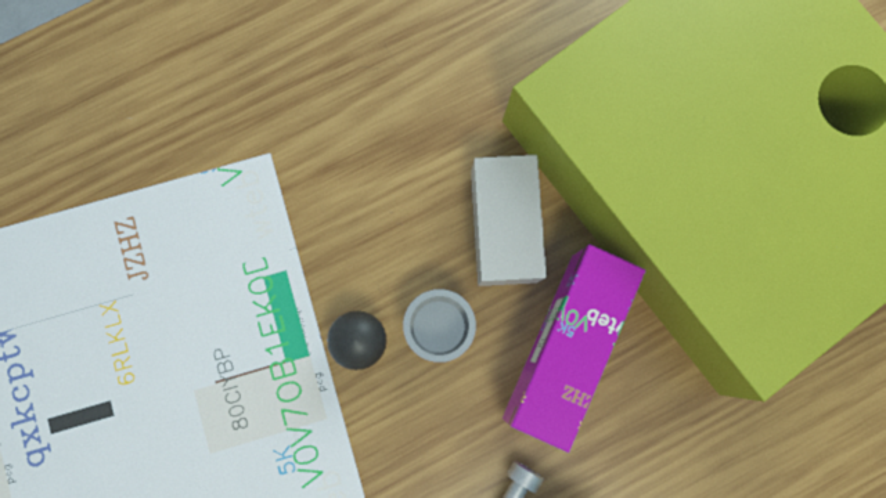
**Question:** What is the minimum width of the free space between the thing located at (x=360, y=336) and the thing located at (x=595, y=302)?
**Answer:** 7.6 cm

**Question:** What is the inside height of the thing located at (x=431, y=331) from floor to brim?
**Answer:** 2.3 cm

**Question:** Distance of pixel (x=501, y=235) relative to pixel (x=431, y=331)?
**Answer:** 7.0 cm

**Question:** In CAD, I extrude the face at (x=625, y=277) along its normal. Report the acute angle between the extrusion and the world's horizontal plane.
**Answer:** 90 degrees

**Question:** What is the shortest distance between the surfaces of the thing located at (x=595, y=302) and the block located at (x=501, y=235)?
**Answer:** 1.2 cm

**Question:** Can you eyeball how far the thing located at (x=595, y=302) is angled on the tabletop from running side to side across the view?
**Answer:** 66 degrees

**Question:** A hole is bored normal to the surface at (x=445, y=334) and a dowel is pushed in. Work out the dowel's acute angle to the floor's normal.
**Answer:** 0 degrees

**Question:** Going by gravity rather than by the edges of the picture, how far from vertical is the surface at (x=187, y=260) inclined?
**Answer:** 90 degrees

